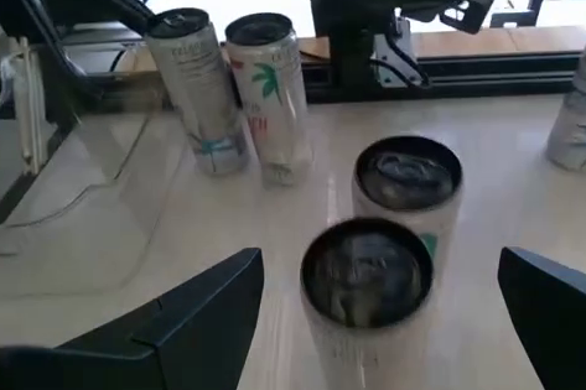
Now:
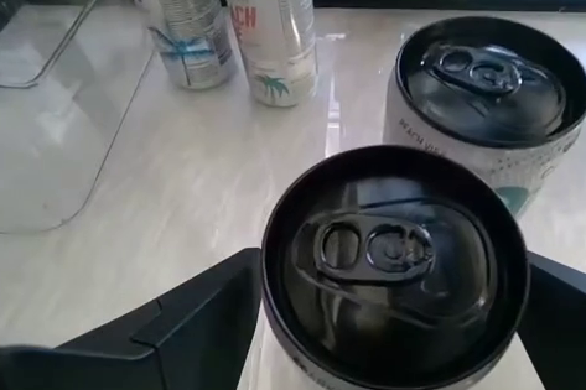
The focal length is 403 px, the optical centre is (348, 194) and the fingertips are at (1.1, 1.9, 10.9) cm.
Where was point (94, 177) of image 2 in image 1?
[145, 247]
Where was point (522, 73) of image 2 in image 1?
[426, 168]
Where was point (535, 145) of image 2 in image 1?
[435, 209]
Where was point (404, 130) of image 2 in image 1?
[362, 206]
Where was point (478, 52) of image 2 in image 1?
[403, 157]
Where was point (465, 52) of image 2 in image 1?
[395, 157]
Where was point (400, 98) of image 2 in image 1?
[357, 187]
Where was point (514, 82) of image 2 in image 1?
[421, 174]
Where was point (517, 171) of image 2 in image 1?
[428, 224]
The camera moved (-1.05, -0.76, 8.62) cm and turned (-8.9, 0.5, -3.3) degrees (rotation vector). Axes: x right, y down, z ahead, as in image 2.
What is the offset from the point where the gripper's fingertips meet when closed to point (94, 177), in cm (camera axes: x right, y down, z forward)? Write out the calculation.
Same point in image 1: (145, 247)
Lens distortion: small
With the camera's turn undone = (145, 247) rotated by (8.9, -0.5, 3.3) degrees = (141, 172)
Shift in x = 141 - 94 = 47 px
Pixels from centre = 141 - 348 = -207 px
Depth = (focal length · move right - pixels from centre · move ahead) / shift = (403 · (-1.05) - (-207) · 8.62) / 47 = (-423.15 - (-1784.34)) / 47 = 1361.19 / 47 = 29.0 cm
Right of the camera ≈ -18.5 cm
Down from the camera ≈ -1.2 cm
Offset = (right, down, depth) - fingertips = (-18.5, -1.2, 29.0) - (1.1, 1.9, 10.9) = (-19.6, -3.1, 18.1) cm
Is that point where the fingertips would close? no
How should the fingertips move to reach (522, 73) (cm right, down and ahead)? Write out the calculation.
Same point in image 1: (426, 168)
Lens distortion: small
With the camera's turn undone = (426, 168) rotated by (8.9, -0.5, 3.3) degrees = (427, 109)
Shift in x = 427 - 522 = -95 px
Pixels from centre = 427 - 348 = 79 px
Depth = (focal length · move right - pixels from centre · move ahead) / shift = (403 · (-1.05) - 79 · 8.62) / (-95) = (-423.15 - 680.98) / (-95) = -1104.13 / (-95) = 11.6 cm
Right of the camera = (x - centre x) · depth / focal length = (522 - 348) · 11.6 / 403 = 5.0 cm
Down from the camera = (y - centre y) · depth / focal length = (73 - 194) · 11.6 / 403 = -3.5 cm
Offset = (right, down, depth) - fingertips = (5.0, -3.5, 11.6) - (1.1, 1.9, 10.9) = (3.9, -5.4, 0.7) cm
Is that point where the fingertips would close? no
